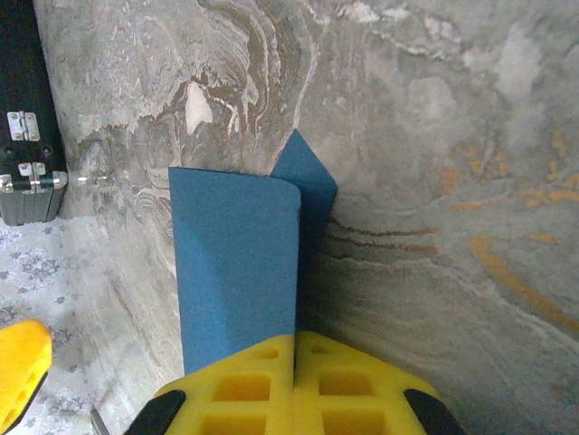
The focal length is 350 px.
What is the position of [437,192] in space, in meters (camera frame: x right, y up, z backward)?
(0.026, 0.004, -0.062)

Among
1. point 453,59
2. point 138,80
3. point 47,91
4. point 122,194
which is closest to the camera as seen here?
point 453,59

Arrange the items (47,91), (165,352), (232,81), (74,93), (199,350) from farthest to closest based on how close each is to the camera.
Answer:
(47,91) > (74,93) > (165,352) > (199,350) > (232,81)

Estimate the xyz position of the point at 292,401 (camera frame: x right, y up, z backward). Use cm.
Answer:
(0.0, -3.1, -6.0)

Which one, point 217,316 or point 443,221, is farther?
point 217,316

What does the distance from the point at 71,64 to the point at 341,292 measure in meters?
0.319

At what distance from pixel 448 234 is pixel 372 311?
0.085 feet

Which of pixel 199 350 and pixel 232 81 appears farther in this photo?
pixel 199 350

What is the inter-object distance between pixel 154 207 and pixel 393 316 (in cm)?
14.3

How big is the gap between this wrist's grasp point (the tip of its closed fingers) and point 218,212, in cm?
4.9

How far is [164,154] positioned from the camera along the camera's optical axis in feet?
0.525

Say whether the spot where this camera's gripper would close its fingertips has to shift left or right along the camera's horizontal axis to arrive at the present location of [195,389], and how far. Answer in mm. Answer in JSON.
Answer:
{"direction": "left", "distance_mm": 19}

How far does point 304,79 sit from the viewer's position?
0.083 meters

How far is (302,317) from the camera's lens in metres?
0.098

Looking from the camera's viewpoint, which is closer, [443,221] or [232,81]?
[443,221]

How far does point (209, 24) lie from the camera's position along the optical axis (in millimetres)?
113

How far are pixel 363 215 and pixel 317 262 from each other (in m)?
0.020

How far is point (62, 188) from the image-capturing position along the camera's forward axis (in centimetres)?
40.1

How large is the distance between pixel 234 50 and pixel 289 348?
0.084m

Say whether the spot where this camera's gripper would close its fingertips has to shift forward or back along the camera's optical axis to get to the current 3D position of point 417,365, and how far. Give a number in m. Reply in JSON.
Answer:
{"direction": "back", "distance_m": 0.023}

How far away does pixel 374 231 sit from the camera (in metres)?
0.074

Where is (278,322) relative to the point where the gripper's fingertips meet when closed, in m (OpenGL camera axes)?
(-0.005, 0.006, -0.005)

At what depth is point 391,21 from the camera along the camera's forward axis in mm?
64

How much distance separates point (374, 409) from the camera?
0.058 metres

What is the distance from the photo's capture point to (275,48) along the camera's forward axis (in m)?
0.090

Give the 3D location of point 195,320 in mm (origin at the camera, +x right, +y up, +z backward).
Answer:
(-37, -40, -137)
